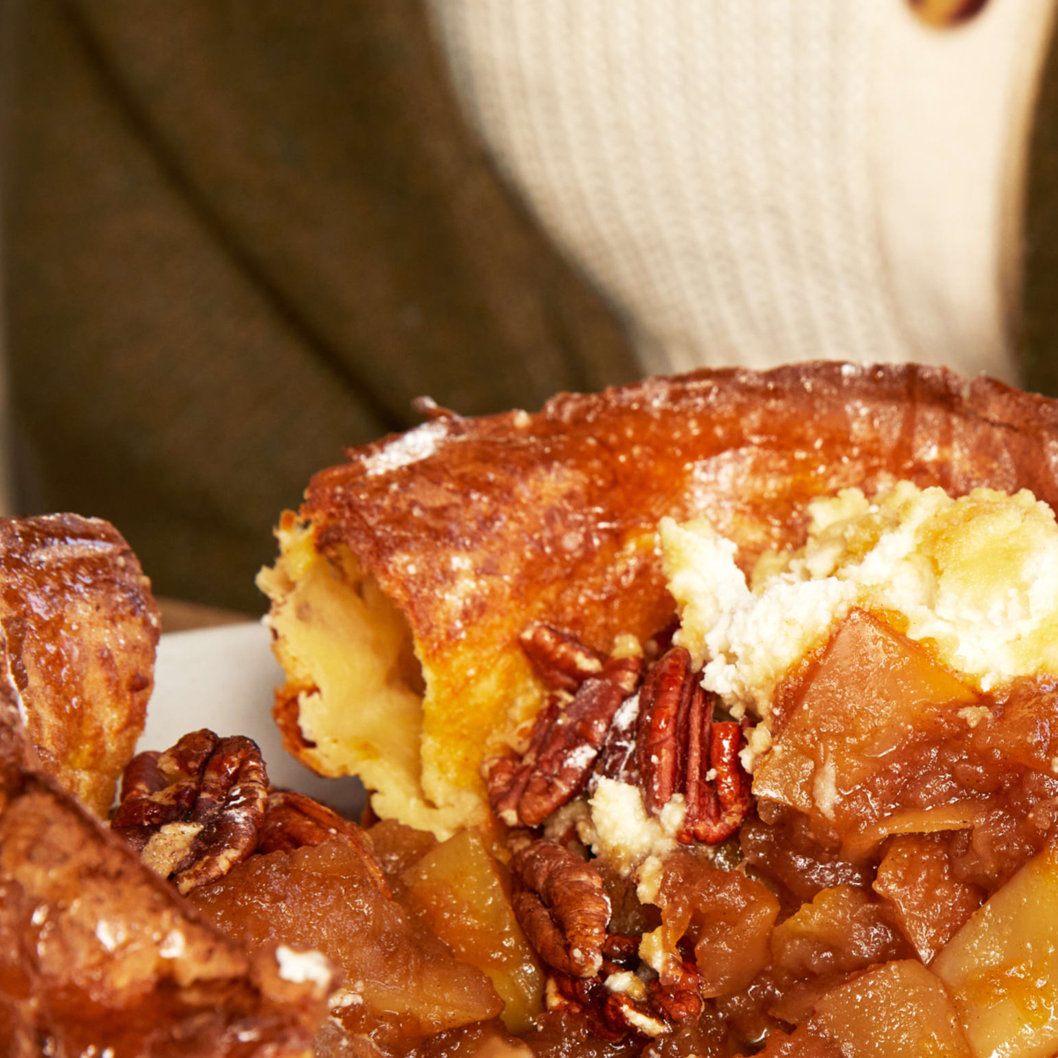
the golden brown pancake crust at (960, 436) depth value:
34.6 cm.
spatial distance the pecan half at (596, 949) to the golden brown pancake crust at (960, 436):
8.0 cm.
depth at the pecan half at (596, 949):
31.5 cm.
